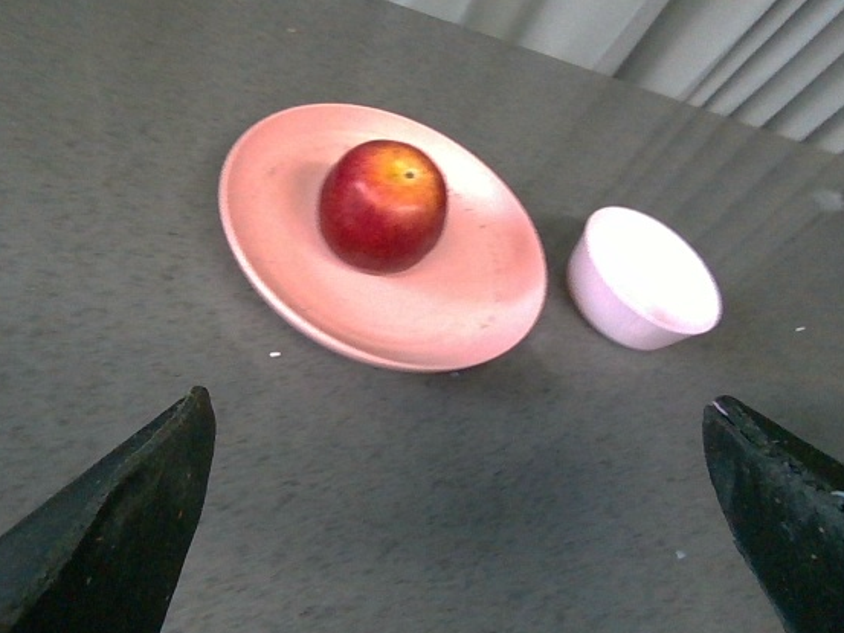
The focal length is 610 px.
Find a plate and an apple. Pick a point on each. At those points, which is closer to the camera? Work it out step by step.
Plate: pixel (461, 307), depth: about 39.8 cm
Apple: pixel (383, 194), depth: about 34.1 cm
Compare the depths: 34.1 < 39.8
Closer to the camera: apple
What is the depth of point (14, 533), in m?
0.068
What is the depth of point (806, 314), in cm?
56.8
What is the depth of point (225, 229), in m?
0.335
